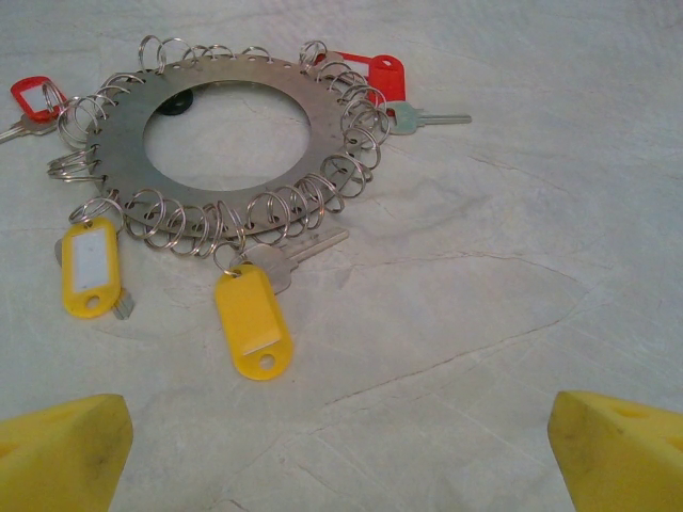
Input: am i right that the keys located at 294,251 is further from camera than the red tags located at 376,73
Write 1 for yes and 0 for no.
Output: 0
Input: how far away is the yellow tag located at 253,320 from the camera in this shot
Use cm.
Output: Around 15.2 centimeters.
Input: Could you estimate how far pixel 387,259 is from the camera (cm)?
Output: It's 18.0 centimeters away.
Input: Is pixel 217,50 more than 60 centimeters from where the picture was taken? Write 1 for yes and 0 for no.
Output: 0
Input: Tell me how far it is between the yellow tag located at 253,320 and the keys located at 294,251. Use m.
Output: The distance is about 0.041 meters.
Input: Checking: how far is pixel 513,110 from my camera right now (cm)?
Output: Estimated at 24.7 centimeters.
